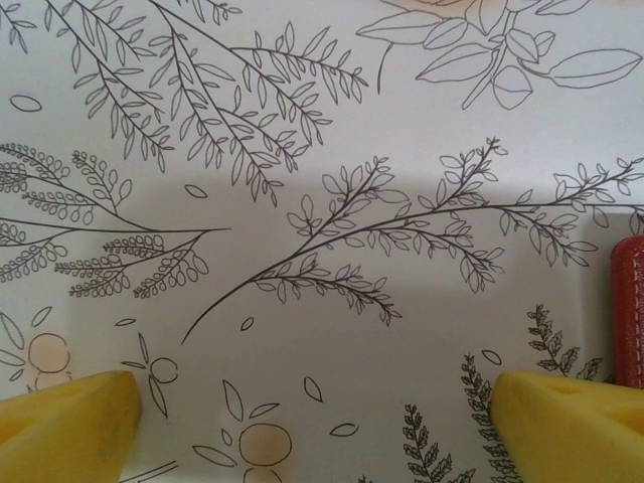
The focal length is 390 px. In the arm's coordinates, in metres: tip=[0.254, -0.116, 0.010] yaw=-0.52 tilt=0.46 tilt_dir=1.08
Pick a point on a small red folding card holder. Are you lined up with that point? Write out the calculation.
Small red folding card holder: at (627, 261)
Where the gripper would land: (332, 385)
Error right in the image ≈ 0.065 m
Error up in the image ≈ 0.029 m
Image right, in the arm's axes = (cos(yaw), sin(yaw)) = (cos(-0.52), sin(-0.52)) = (0.868, -0.497)
Image up, in the arm's axes = (-sin(yaw), cos(yaw)) = (0.497, 0.868)
Move = error right * image right + error up * image up = 0.065 * (0.868, -0.497) + 0.029 * (0.497, 0.868) = (0.071, -0.007) m
Target = tip + move = (0.254, -0.116) + (0.071, -0.007) = (0.325, -0.123) m
Length of the move = sqrt(0.071^2 + (-0.007)^2) = 0.071 m
Lined up (within 0.02 m)? 0.071 >= 0.02, so no
